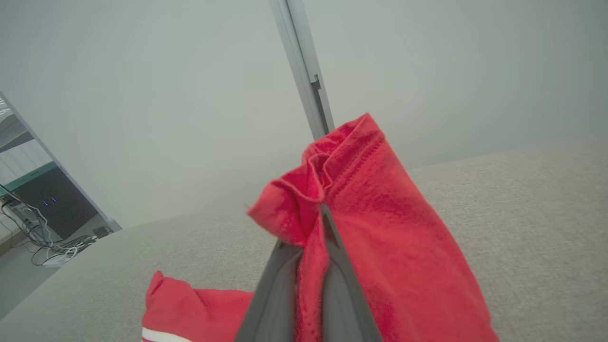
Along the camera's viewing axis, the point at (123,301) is 28.6 cm out.
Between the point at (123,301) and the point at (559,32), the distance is 90.2 cm.
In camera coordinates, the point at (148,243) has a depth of 40.9 cm.
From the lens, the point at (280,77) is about 59.7 cm away.
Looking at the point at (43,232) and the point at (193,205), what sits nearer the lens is the point at (193,205).
